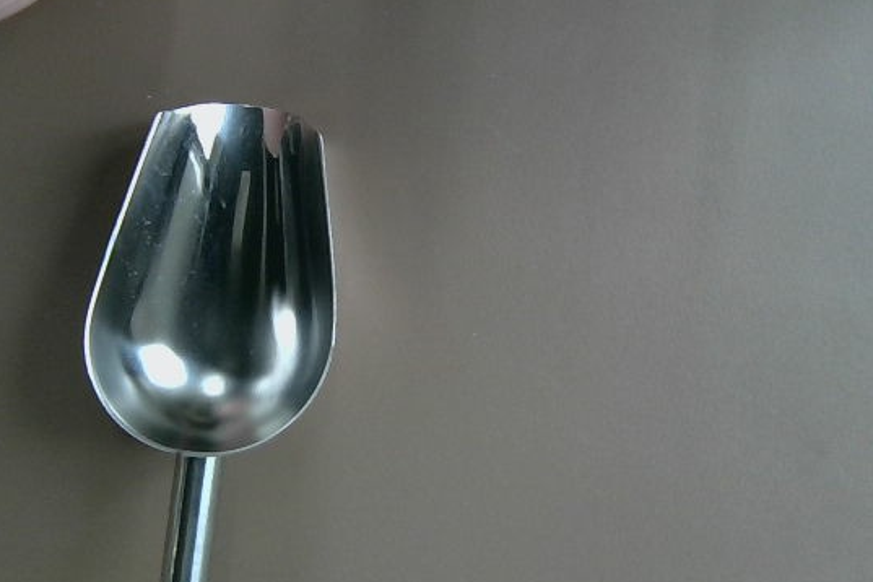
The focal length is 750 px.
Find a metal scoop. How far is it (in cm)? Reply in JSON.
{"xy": [213, 295], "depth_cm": 31.5}
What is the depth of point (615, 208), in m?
0.338
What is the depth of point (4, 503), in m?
0.341
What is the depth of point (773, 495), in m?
0.345
